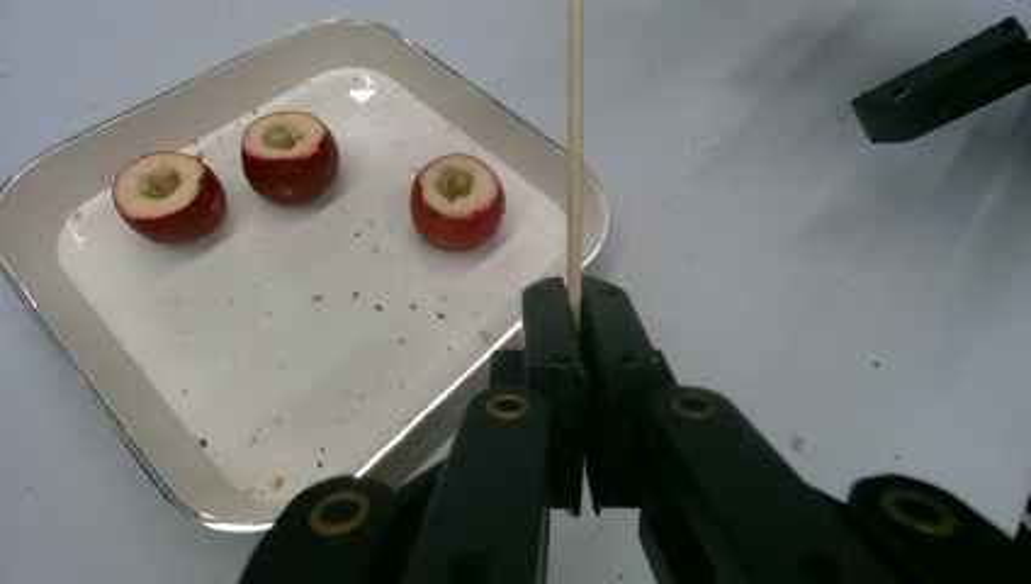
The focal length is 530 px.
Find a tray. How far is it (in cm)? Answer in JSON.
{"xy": [278, 346], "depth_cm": 15.8}
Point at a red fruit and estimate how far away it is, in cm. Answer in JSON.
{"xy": [166, 191], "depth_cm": 16.8}
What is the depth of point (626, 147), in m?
0.212
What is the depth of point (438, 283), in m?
0.172
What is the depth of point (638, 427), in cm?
7.4
